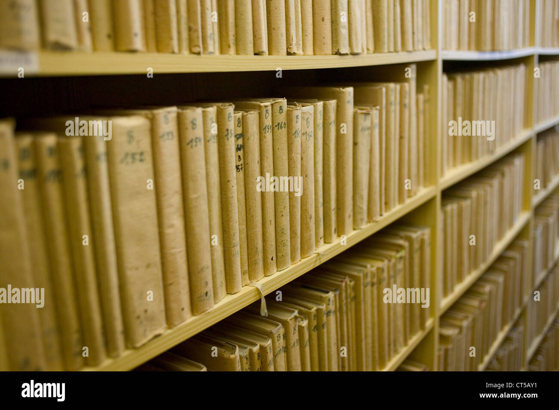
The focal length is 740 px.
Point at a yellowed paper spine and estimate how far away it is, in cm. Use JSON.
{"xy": [58, 249], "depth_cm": 92.0}
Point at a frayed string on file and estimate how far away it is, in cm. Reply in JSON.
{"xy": [262, 299], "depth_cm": 115.5}
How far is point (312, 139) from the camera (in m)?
1.224
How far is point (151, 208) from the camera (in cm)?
99.0
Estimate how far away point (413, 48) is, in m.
1.483
